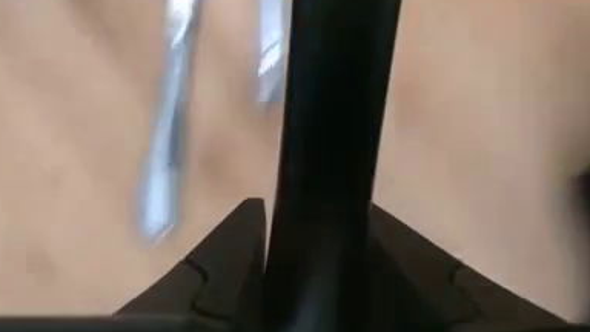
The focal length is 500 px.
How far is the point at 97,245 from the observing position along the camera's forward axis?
257mm

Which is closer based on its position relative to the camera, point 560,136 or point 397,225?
point 397,225

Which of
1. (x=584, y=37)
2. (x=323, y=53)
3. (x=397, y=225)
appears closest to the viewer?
(x=323, y=53)

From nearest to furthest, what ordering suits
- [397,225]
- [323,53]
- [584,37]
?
[323,53]
[397,225]
[584,37]

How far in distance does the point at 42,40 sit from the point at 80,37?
0.067ft

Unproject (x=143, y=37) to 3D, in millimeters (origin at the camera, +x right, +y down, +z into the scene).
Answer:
(-75, -64, 240)

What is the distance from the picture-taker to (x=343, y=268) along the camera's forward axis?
0.09 metres

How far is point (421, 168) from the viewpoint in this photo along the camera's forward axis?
24.6 cm

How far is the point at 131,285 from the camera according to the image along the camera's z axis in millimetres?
260

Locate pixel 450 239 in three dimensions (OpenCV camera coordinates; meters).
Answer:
(0.076, 0.035, 0.251)

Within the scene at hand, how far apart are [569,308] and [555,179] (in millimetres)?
65

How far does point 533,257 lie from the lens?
0.25 meters

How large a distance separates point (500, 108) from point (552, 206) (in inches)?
2.14

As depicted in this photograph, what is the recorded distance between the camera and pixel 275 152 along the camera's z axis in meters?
0.25

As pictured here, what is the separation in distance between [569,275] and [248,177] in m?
0.16

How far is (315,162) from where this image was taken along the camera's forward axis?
7.9 centimetres

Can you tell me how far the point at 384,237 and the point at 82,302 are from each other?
0.23 m

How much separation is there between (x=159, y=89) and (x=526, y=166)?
0.600 feet

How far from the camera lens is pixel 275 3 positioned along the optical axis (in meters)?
0.23

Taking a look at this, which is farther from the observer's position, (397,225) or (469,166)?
(469,166)

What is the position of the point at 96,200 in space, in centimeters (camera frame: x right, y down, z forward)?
(-10.3, 1.8, 25.4)

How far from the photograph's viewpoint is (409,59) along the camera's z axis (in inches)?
9.40

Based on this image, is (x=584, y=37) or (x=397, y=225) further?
(x=584, y=37)
